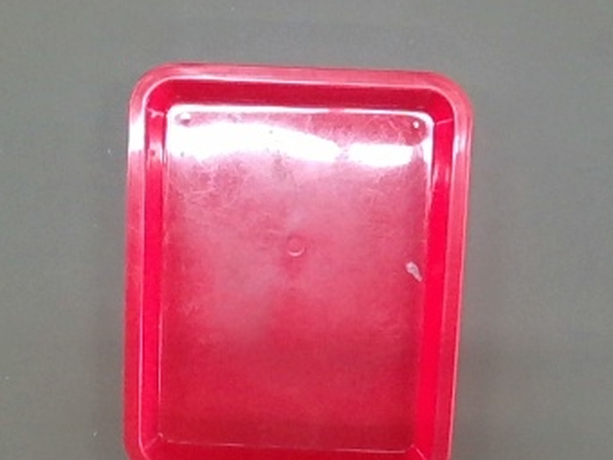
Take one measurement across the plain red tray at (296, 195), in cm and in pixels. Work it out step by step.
Real span ~ 26.4 cm
Edge pixels: (126, 272), (459, 283)
Span in pixels = sqrt((459 - 126)**2 + (283 - 272)**2) = 333 px
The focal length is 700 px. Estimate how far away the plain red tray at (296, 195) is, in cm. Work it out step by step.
Distance from the camera = focal length * real span / span in pixels = 700 * 26.4 / 333 = 55.5 cm
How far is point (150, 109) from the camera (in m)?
0.546
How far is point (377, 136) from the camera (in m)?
0.568
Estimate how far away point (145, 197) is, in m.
0.549
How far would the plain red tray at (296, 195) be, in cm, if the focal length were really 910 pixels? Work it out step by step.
Distance from the camera = focal length * real span / span in pixels = 910 * 26.4 / 333 = 72.1 cm
